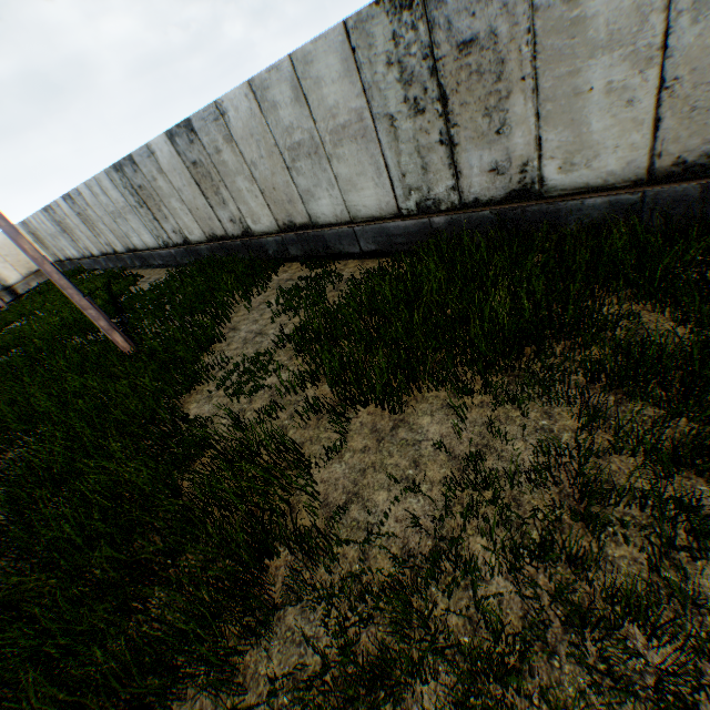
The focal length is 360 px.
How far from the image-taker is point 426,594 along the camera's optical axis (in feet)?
8.81

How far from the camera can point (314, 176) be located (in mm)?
7309

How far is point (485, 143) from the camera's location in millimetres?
5168

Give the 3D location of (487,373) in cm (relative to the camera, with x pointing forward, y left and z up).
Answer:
(416, -155, -21)

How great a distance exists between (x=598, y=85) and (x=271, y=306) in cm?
641

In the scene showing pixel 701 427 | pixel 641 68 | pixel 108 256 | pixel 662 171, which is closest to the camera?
pixel 701 427

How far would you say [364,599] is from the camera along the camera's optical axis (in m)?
2.84

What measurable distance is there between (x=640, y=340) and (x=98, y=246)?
22003 millimetres

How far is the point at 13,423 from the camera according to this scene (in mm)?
7281

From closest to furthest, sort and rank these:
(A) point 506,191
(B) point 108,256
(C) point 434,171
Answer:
(A) point 506,191 → (C) point 434,171 → (B) point 108,256

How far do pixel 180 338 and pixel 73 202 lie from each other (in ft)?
44.8

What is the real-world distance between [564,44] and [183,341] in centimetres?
751

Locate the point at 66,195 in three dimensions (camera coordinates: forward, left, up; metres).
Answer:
(15.61, 12.71, 7.00)

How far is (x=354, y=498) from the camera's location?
3.65 m

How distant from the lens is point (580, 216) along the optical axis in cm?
509

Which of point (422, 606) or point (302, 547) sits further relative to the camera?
point (302, 547)

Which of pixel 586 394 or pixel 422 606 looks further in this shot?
pixel 586 394

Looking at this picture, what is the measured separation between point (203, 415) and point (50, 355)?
844 cm

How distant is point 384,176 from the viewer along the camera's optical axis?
21.1 ft

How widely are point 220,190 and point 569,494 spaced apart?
392 inches

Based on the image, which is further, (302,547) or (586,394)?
(586,394)

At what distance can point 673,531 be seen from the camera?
2.38 meters

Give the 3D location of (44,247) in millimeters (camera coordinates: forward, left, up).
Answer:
(24234, 21167, 7308)
